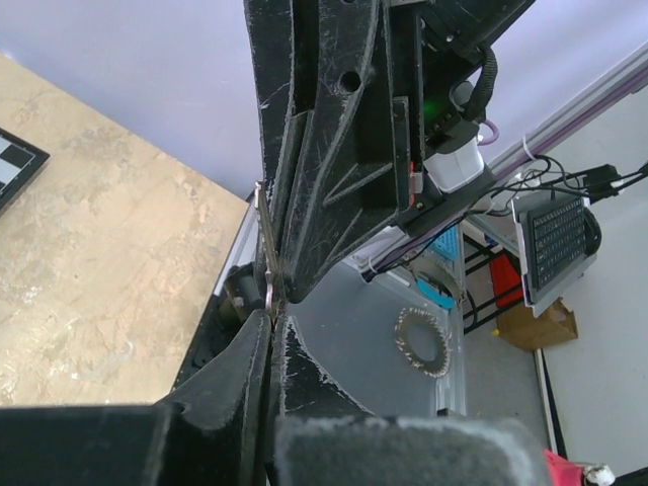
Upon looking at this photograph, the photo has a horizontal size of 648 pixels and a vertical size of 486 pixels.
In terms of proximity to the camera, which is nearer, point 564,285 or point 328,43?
point 328,43

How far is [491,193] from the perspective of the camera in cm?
80.5

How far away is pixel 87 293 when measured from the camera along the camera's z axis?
605 mm

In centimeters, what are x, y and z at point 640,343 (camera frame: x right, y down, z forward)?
(165.8, 53.0, 236.2)

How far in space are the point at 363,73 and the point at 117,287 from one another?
592mm

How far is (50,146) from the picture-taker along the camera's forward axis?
0.690 meters

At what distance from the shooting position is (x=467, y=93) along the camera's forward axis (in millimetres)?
313

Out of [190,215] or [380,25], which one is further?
[190,215]

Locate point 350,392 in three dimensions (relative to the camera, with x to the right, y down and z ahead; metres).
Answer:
(0.047, 0.271, 0.789)

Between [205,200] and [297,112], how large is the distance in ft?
2.291

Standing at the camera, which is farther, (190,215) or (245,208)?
(245,208)

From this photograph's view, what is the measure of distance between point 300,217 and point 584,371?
289.7cm

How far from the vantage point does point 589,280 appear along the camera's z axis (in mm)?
2759

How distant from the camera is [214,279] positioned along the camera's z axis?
746 millimetres

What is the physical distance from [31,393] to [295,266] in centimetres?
53.1

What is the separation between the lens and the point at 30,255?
1.916ft

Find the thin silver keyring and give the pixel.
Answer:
(267, 254)

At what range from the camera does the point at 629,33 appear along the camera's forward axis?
594mm
